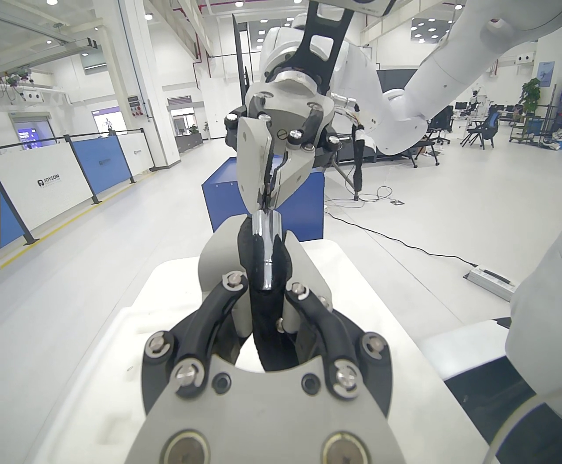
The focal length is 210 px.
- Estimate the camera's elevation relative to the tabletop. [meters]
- 0.347 m
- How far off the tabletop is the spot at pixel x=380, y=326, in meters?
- 0.000 m
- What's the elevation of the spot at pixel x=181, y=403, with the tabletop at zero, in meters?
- 0.287 m
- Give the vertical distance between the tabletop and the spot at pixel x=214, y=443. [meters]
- 0.286 m
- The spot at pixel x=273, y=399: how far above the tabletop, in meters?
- 0.286 m
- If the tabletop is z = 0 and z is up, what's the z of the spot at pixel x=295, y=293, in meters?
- 0.288 m
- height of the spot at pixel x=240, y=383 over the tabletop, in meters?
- 0.286 m
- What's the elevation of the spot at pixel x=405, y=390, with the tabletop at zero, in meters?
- 0.000 m
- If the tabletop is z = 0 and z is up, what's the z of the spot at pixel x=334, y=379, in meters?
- 0.286 m
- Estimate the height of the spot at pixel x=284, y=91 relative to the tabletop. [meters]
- 0.375 m
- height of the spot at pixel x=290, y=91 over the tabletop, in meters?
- 0.375 m
